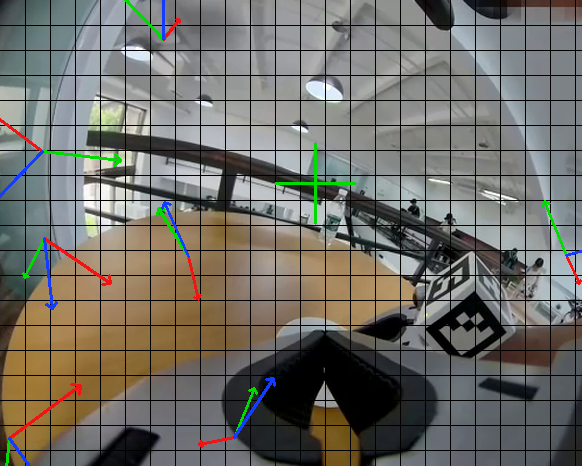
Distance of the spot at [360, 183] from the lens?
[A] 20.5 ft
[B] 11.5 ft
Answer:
A
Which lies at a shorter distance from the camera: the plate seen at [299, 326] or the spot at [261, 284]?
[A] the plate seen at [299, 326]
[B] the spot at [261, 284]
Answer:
A
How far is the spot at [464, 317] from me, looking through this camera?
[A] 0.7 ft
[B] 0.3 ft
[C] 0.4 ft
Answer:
B
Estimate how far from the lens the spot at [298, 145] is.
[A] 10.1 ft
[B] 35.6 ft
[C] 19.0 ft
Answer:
C
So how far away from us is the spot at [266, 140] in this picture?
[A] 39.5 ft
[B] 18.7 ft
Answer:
B
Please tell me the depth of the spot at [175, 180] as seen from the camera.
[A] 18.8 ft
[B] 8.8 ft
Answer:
A
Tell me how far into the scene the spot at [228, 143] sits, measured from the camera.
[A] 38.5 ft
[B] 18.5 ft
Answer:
B
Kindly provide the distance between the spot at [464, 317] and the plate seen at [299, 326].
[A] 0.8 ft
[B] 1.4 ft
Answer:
A
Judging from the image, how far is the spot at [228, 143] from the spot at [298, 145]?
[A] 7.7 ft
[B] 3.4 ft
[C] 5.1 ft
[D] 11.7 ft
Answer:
A
